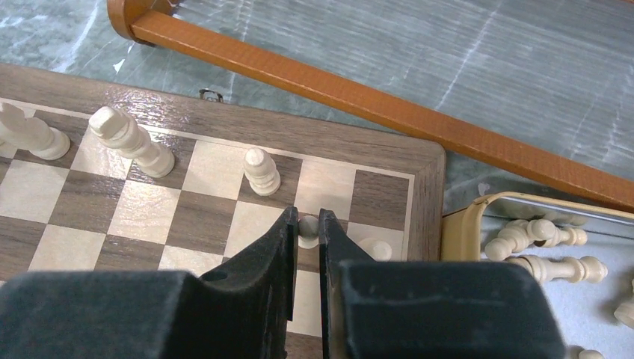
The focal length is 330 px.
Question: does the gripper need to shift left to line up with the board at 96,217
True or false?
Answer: True

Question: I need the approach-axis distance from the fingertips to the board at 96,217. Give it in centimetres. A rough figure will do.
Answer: 1 cm or so.

